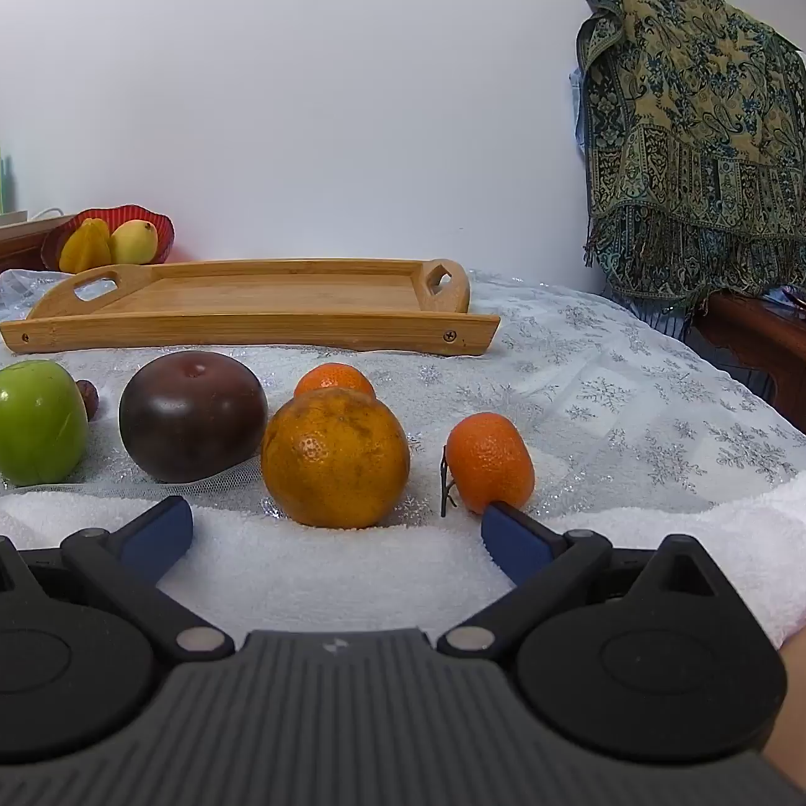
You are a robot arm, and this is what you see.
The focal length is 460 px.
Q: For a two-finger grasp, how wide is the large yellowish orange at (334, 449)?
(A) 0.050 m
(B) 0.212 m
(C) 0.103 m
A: A
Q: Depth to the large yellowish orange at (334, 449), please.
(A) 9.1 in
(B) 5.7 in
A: B
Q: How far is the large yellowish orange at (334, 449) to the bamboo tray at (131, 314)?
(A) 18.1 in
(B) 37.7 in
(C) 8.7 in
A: C
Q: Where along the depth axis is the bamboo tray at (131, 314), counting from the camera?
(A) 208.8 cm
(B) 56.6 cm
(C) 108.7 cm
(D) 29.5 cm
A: D
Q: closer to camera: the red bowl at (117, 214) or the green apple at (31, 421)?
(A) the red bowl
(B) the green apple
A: B
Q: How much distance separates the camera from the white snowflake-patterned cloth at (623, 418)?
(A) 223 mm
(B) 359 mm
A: A
